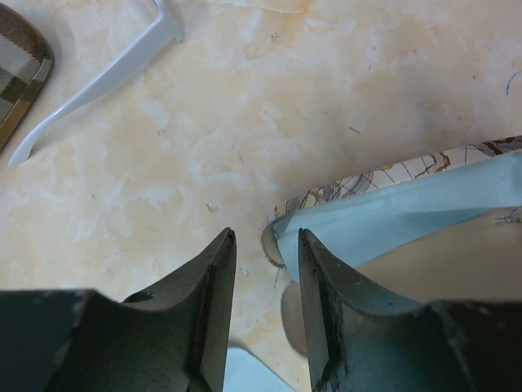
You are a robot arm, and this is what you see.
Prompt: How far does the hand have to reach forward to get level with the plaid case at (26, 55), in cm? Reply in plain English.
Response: In the gripper's forward direction, the gap from the tips to the plaid case at (26, 55) measures 11.3 cm.

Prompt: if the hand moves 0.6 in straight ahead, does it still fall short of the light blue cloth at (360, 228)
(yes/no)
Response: yes

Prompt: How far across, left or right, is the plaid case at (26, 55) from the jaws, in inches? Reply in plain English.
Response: The side-to-side move that centers the gripper on the plaid case at (26, 55) is 6.0 in left.

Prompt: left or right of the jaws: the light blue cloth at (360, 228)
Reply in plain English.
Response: The side of the gripper that the light blue cloth at (360, 228) is on is the right.

